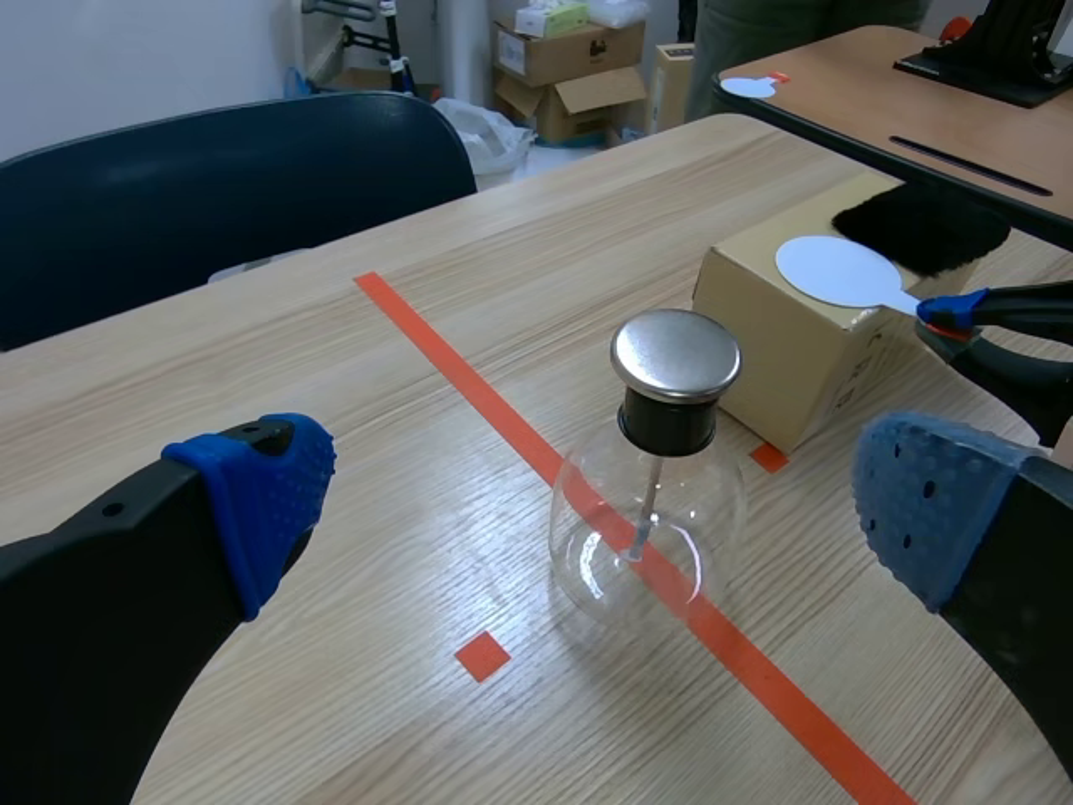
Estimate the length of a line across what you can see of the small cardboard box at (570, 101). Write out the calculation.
Actual size ~ 17.5 cm
Edges: (569, 81), (572, 137)
Size in pixels = sqrt((572 - 569)**2 + (137 - 81)**2) = 56 px
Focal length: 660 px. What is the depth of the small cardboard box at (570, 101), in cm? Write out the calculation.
Depth = focal length * actual size / size in pixels = 660 * 17.5 / 56 = 206.2 cm
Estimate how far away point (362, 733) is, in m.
0.292
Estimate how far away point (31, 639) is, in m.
0.061
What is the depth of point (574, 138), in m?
2.234
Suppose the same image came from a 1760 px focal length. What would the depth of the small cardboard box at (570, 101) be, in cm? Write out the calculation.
Depth = focal length * actual size / size in pixels = 1760 * 17.5 / 56 = 550.0 cm
